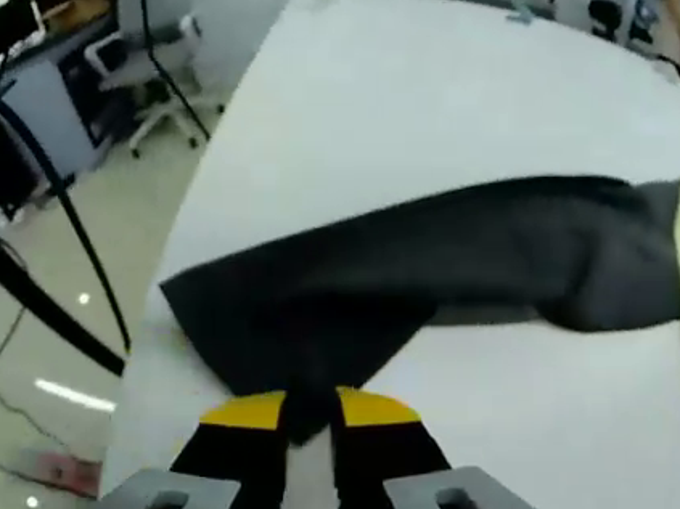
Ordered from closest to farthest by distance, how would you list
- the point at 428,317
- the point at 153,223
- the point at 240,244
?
the point at 428,317, the point at 240,244, the point at 153,223

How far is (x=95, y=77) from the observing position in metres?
1.238

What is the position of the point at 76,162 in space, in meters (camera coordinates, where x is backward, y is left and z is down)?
(-1.309, 1.327, -0.458)

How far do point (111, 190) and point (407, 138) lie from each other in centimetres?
142.7

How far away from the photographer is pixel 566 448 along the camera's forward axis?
0.376 ft

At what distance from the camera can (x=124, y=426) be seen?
0.397 ft

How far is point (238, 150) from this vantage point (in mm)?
244

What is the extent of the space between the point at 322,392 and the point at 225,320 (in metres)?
0.057

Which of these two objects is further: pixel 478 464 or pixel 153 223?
pixel 153 223

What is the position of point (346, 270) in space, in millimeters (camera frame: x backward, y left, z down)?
(-162, -3, 8)

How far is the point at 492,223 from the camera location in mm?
180

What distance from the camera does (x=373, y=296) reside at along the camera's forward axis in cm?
15.8

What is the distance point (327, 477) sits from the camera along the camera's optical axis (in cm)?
11.5

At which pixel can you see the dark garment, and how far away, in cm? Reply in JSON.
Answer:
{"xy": [431, 276], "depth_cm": 16.1}

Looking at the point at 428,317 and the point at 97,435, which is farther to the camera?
the point at 97,435

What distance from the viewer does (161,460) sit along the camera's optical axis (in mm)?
113

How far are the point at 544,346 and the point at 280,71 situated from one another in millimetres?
357

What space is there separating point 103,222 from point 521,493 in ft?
4.706
